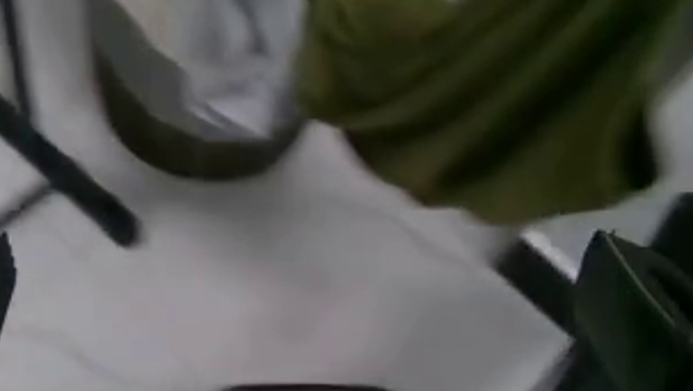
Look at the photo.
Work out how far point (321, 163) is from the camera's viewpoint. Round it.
110 centimetres

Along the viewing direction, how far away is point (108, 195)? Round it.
95 centimetres

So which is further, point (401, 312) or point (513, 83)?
point (401, 312)

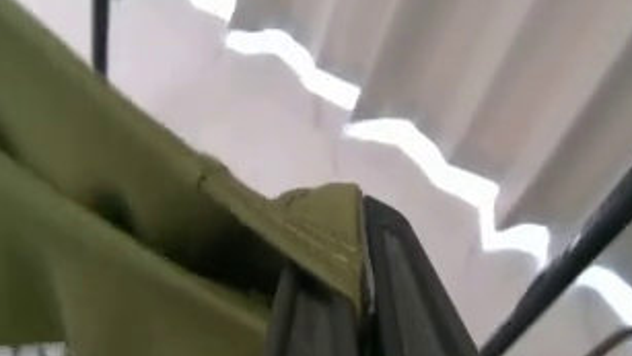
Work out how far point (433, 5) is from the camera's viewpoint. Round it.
138 centimetres

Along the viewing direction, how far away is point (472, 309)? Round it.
131 centimetres

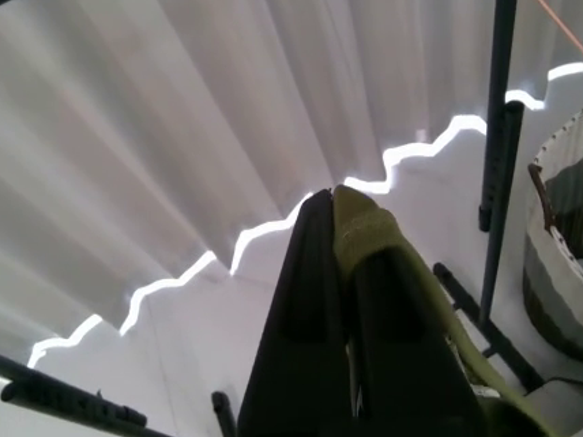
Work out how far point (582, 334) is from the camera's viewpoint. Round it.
84 centimetres

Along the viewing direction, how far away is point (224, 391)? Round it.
123 centimetres

